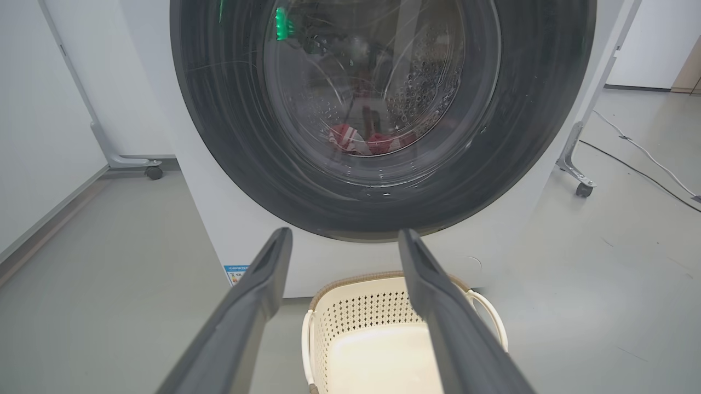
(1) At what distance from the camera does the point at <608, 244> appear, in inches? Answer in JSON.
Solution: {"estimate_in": 29.0}
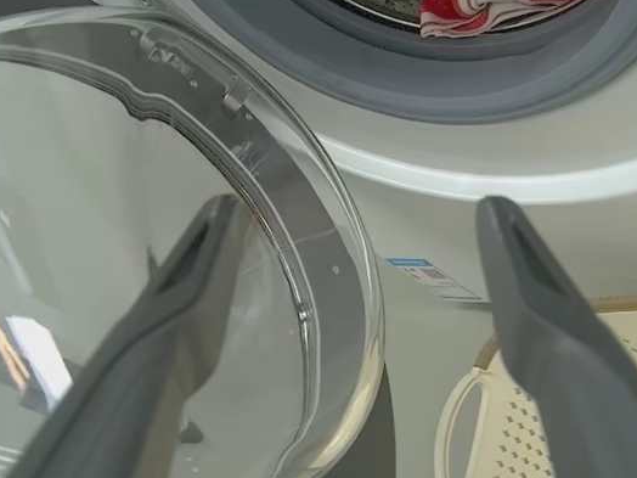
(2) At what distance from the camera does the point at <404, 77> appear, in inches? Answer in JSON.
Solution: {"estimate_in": 16.5}
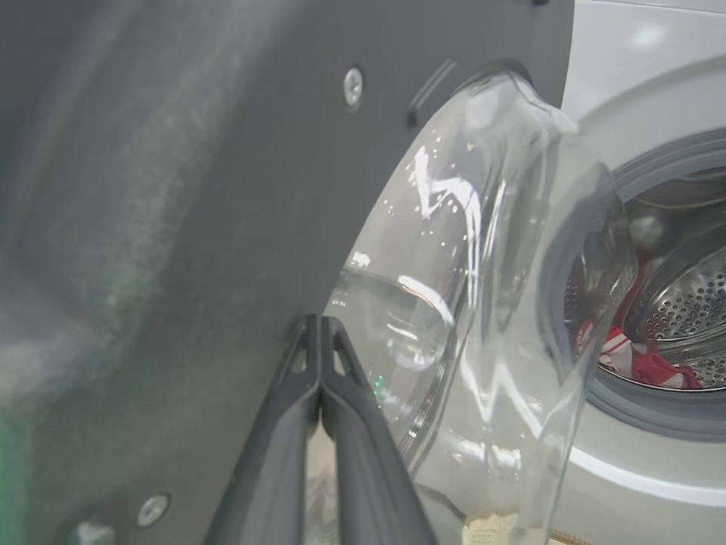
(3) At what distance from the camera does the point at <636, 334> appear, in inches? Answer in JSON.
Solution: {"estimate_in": 18.6}
